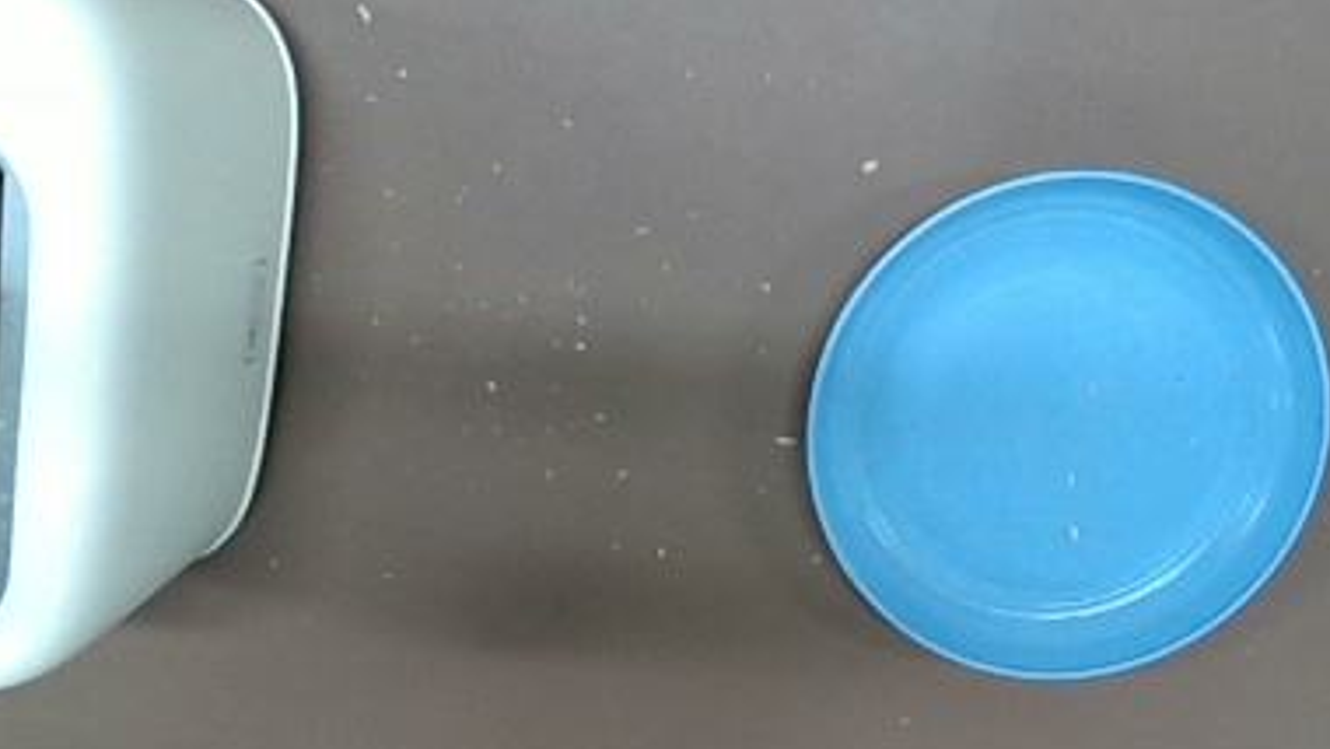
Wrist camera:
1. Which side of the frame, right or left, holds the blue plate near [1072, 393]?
right
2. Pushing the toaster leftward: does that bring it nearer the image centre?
no
